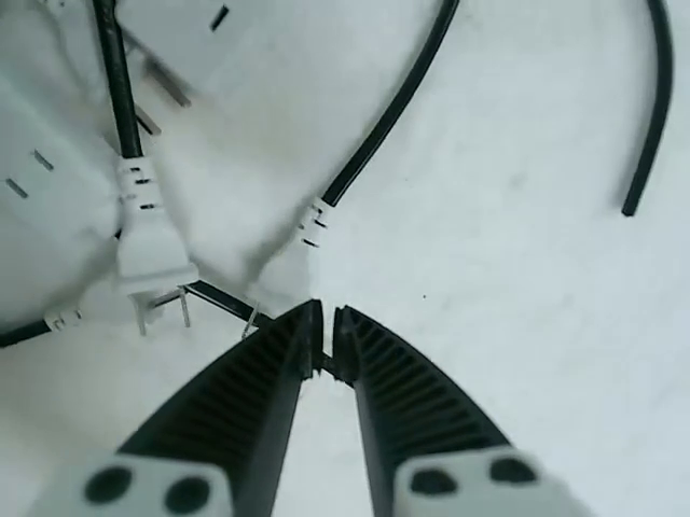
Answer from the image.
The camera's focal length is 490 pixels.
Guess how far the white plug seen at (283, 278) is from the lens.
Close to 0.172 m.
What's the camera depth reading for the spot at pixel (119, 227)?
The camera is 0.154 m from the spot at pixel (119, 227).
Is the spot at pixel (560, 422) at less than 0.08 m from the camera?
No.
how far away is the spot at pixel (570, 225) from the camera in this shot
Maybe 0.164 m.
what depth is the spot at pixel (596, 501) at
Around 0.212 m.
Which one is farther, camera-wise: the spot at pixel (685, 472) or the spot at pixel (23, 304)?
The spot at pixel (685, 472) is further away.
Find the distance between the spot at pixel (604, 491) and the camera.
The depth is 0.210 m.
